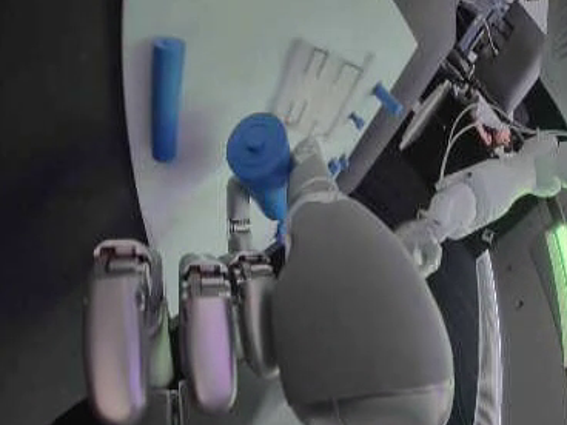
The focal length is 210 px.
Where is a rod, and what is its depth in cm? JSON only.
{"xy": [165, 96], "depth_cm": 7.2}
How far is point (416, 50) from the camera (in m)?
0.261
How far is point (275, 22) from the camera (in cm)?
9.8
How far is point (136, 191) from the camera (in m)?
0.115
